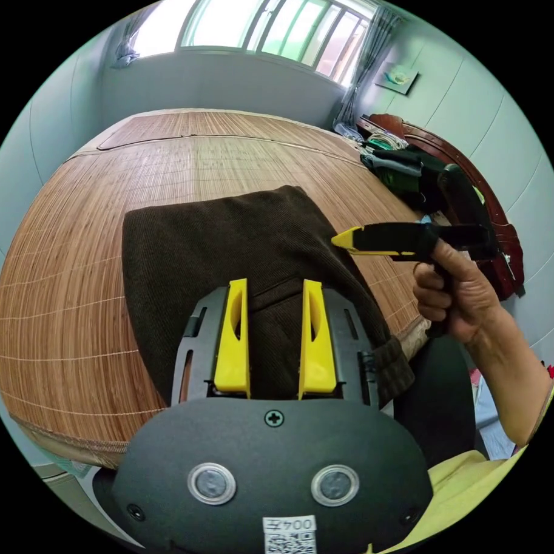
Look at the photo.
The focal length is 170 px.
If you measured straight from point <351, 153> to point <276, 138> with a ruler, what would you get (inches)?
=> About 25.4 inches
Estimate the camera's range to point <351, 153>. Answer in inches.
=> About 36.6 inches
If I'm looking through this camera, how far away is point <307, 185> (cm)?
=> About 42.0 centimetres
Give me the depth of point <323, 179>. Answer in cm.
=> About 48.0 centimetres
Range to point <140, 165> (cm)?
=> About 29.4 centimetres
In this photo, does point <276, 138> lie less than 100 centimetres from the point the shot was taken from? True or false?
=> True
